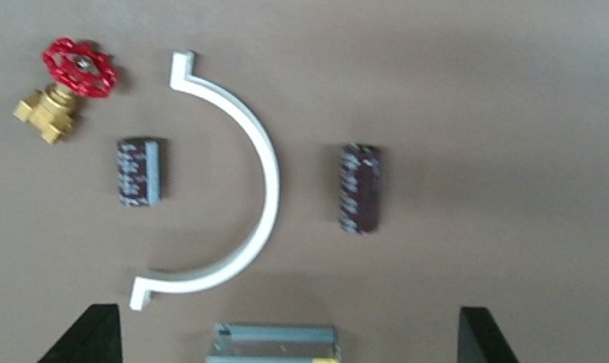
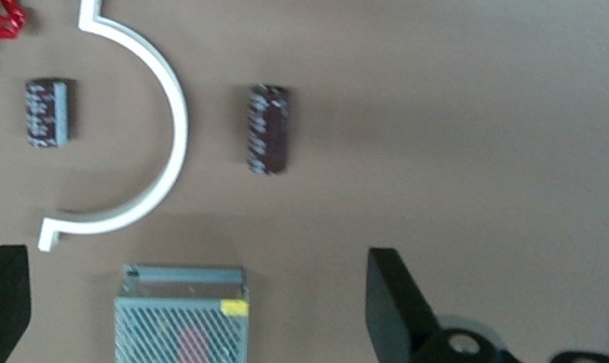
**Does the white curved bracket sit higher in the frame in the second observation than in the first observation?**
yes

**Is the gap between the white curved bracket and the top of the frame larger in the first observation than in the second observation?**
yes

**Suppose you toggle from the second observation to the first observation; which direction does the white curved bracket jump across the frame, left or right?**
right

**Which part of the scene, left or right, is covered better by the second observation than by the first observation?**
right

